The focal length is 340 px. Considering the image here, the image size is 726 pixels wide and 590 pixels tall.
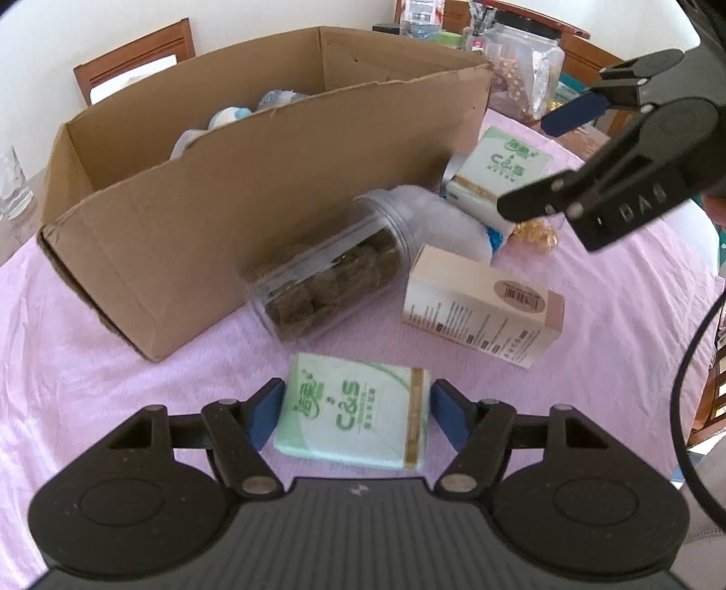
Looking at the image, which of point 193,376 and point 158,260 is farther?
point 193,376

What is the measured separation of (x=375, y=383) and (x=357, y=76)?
313mm

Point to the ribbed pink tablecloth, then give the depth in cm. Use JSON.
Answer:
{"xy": [136, 386], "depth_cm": 15.8}

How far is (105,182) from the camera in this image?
23.8 cm

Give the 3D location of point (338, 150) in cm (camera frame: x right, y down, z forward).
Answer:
(-1.0, -7.5, 15.2)

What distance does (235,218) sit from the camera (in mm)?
140

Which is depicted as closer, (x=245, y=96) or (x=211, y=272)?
(x=211, y=272)

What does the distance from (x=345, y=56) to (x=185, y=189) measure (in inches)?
11.05

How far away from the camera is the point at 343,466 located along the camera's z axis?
138 mm

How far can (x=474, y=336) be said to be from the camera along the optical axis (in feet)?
0.535

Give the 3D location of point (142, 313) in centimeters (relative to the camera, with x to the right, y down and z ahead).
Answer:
(-10.4, 0.4, 13.8)

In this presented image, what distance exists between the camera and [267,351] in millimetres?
174

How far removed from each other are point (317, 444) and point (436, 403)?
0.050m

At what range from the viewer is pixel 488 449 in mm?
71

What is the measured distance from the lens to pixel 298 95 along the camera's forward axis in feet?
0.932

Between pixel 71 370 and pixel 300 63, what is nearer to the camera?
pixel 71 370

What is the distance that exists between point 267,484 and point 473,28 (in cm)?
63.4

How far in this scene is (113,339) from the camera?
0.572ft
